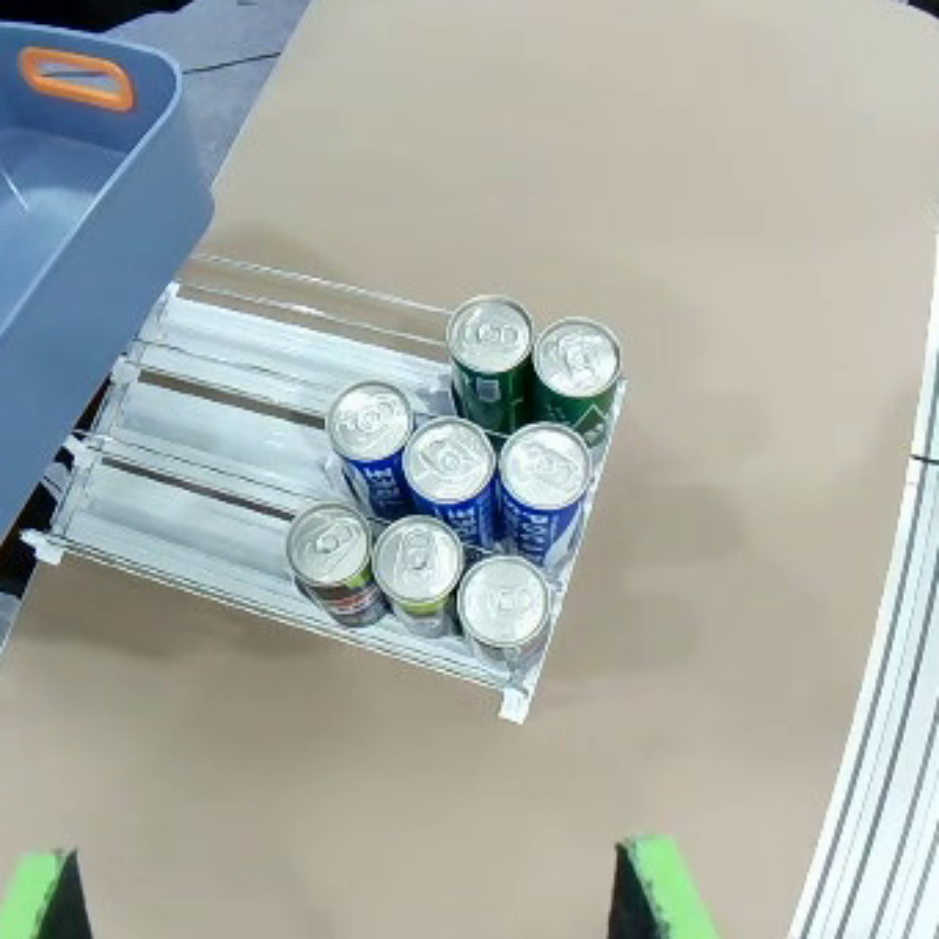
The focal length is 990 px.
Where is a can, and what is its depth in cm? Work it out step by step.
Pixel: (331, 535)
Opposite edges: (296, 574), (369, 559)
Apparent size = sqrt((369 - 296)^2 + (574 - 559)^2) = 75 px
Real size ≈ 4.2 cm
Distance = focal length * real size / apparent size = 990 * 4.2 / 75 = 55.4 cm
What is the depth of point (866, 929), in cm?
68.8
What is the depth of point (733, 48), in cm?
76.2
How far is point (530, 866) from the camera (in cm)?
62.0
